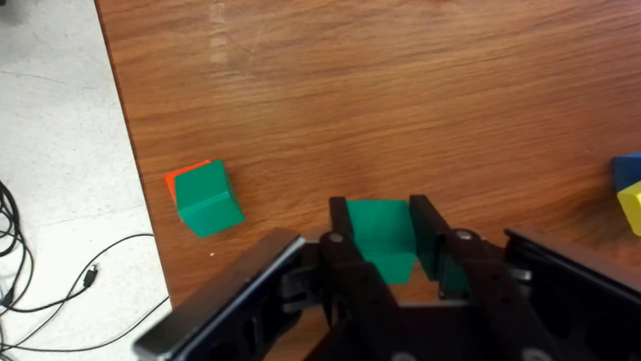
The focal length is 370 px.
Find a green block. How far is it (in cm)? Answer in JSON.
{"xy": [210, 212], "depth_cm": 19.6}
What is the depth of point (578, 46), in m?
0.239
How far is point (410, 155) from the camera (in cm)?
23.9
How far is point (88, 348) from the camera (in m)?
0.951
